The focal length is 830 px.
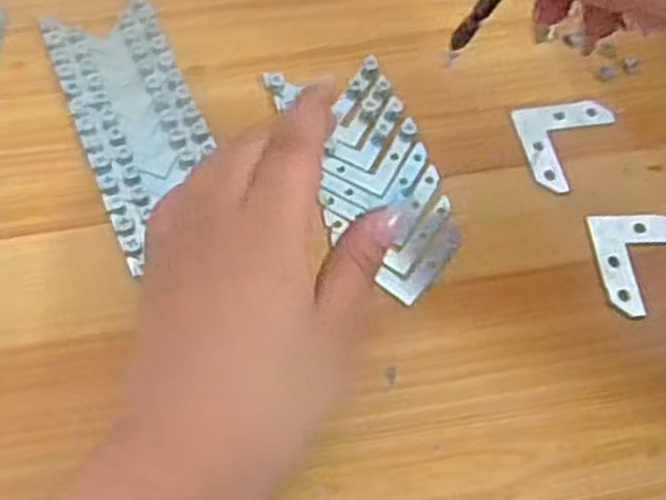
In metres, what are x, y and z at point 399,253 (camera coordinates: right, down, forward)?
(0.026, 0.001, 0.335)

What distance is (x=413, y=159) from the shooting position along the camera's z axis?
0.356 metres

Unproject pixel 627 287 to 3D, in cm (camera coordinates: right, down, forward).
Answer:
(11.4, 1.4, 33.7)

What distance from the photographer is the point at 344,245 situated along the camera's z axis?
0.922 ft

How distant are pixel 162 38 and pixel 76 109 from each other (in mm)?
54

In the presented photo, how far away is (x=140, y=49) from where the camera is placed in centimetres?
37.1

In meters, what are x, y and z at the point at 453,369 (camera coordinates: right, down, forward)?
(0.045, 0.045, 0.324)

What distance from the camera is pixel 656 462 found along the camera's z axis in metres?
0.302

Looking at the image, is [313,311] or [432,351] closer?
[313,311]

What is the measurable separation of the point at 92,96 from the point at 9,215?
2.64 inches

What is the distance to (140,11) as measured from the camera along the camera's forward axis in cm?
38.0

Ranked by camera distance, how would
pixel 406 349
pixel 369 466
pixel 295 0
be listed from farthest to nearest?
1. pixel 295 0
2. pixel 406 349
3. pixel 369 466

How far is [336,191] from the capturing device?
1.132 ft

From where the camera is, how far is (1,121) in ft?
1.139

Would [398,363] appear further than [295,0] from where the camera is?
No

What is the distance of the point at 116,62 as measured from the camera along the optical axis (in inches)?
14.44

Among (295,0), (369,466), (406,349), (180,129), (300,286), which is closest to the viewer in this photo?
(300,286)

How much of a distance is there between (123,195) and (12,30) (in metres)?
0.107

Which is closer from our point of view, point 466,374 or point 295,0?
point 466,374

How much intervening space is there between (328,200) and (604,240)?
0.370 ft

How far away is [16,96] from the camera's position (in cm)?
35.4

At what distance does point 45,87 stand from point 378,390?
197 millimetres
